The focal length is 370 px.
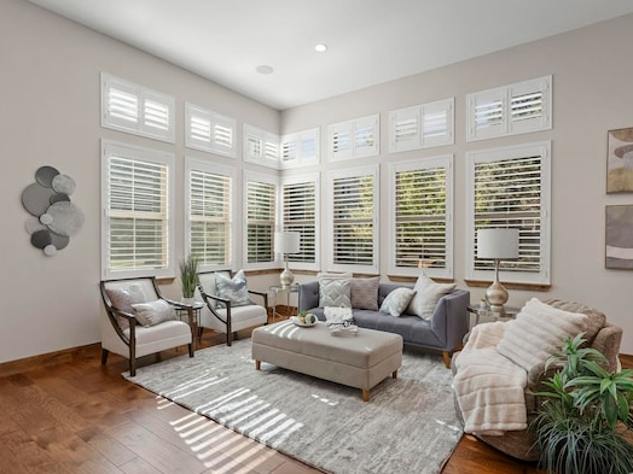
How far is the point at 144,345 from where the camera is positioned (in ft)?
12.3

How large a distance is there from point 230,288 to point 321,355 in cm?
221

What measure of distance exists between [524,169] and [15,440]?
18.1ft

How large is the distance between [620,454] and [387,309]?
2932 millimetres

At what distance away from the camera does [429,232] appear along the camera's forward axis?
5.25 m

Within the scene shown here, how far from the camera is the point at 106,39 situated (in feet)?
14.6

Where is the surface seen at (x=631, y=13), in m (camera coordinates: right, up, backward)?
(3.37, 2.39, -3.96)

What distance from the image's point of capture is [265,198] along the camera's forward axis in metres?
6.70

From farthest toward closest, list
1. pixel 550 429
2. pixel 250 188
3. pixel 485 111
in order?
pixel 250 188
pixel 485 111
pixel 550 429

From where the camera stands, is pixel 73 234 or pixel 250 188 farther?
pixel 250 188

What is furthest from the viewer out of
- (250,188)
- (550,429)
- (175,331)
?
(250,188)

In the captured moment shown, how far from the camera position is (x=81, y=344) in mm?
4258

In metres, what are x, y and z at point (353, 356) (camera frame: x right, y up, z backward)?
(0.31, -1.02, -3.16)

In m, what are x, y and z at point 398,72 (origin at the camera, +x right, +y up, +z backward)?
(1.18, 2.38, -5.37)

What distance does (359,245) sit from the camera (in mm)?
5922

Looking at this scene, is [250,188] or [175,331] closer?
[175,331]

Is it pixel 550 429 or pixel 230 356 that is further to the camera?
pixel 230 356

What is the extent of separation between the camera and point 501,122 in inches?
186

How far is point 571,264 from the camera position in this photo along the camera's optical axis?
14.0 ft

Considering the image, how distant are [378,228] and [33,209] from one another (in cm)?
434

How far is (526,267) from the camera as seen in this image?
4.52 meters

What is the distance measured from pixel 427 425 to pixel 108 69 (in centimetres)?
508

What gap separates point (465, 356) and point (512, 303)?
7.55ft
